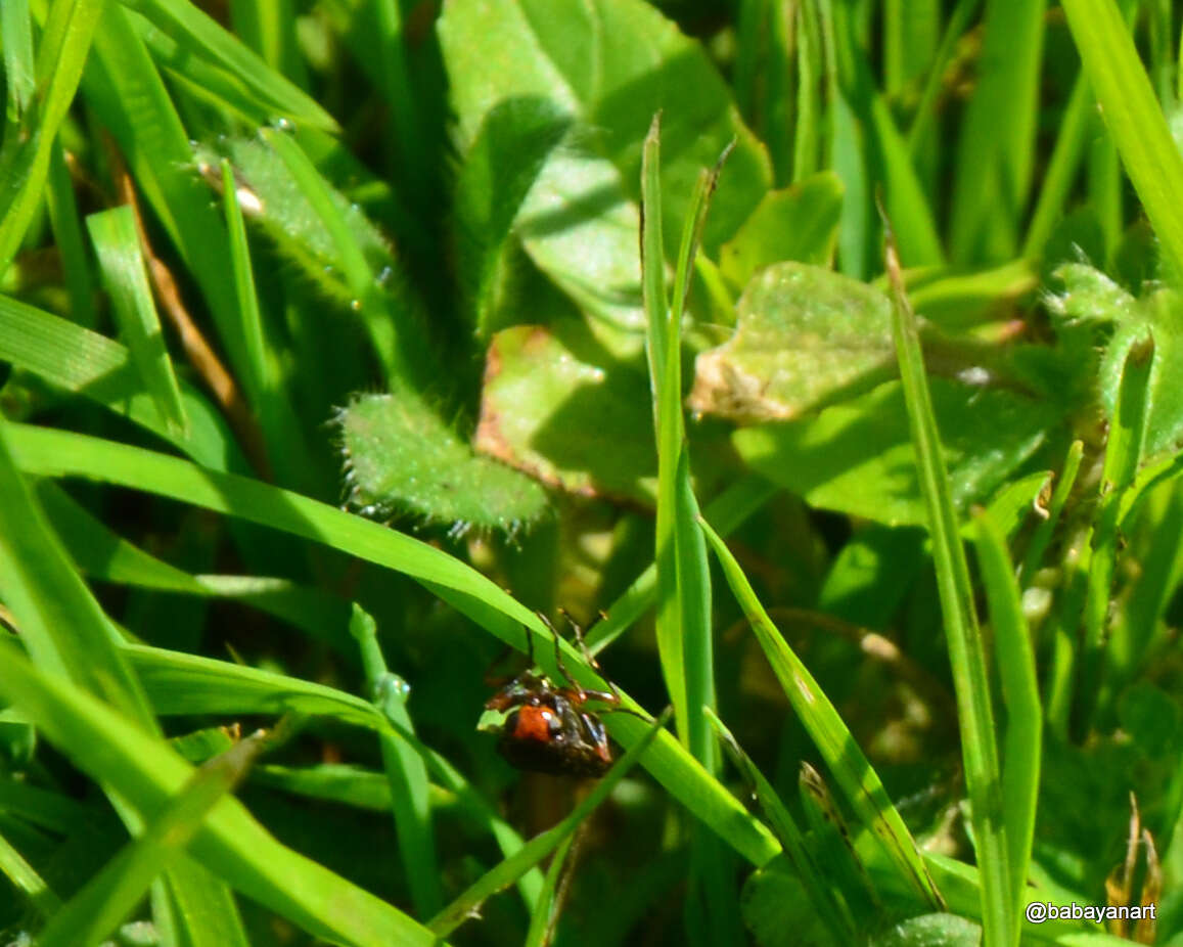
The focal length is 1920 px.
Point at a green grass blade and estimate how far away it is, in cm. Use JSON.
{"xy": [407, 561], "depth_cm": 14.5}
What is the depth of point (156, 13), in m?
0.16
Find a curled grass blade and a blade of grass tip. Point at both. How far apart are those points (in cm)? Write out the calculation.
Curled grass blade: pixel (957, 624), depth ≈ 13.1 cm
Blade of grass tip: pixel (665, 425), depth ≈ 14.3 cm
Offset across the image ≈ 2.4 cm
Depth offset = 14.3 − 13.1 = 1.2 cm
Distance = √(offset across the image² + depth offset²) = √(2.4² + 1.2²) = 2.7 cm
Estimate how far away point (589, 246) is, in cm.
18.3
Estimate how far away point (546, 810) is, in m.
0.17
